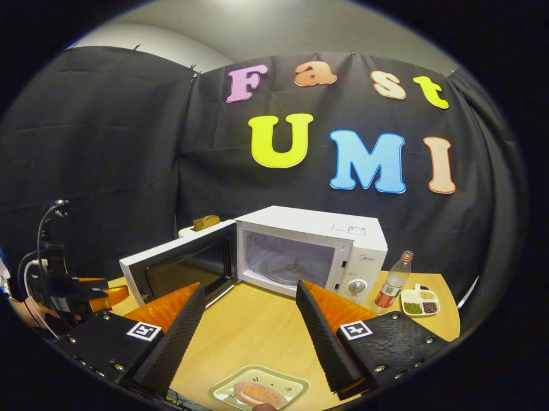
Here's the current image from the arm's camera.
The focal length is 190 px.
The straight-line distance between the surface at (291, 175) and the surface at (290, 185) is 2.2 inches.
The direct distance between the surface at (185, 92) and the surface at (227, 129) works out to 23.1 inches.
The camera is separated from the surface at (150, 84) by 35.6 inches.
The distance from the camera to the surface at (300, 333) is 13.9 inches.
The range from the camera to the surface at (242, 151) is 38.0 inches.
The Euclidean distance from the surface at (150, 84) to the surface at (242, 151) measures 43.7 inches.
